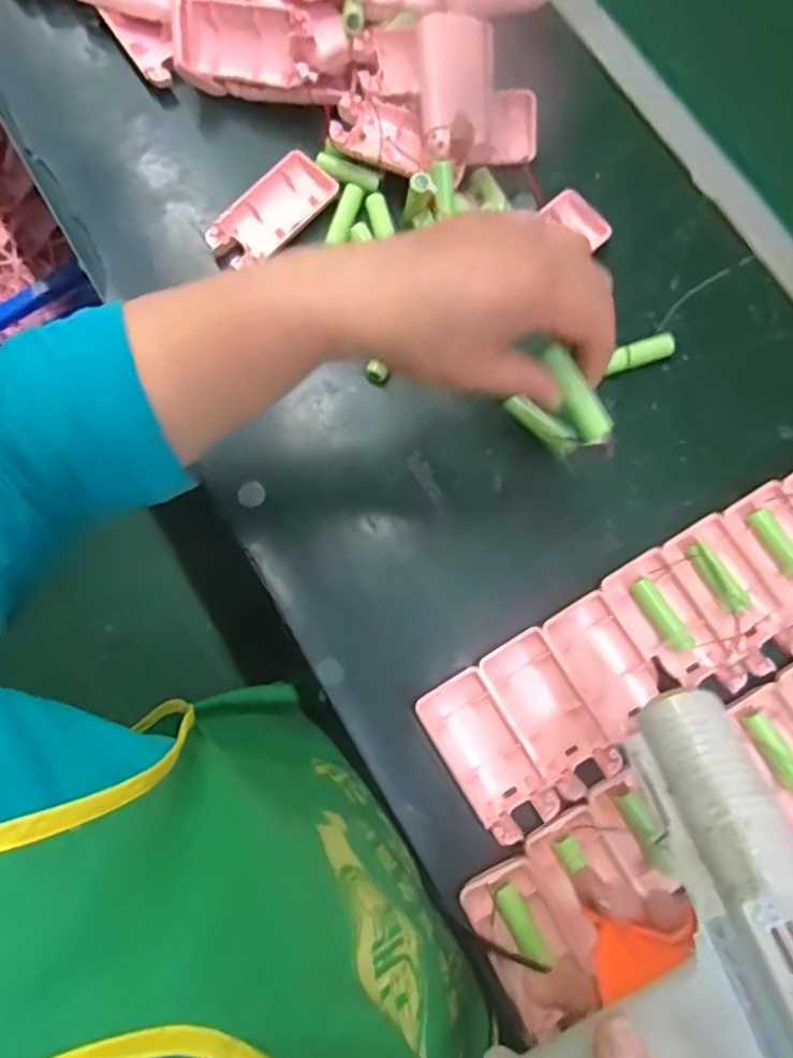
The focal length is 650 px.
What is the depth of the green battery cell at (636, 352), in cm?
43.5
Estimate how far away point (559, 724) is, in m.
0.380
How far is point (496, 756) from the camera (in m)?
0.378
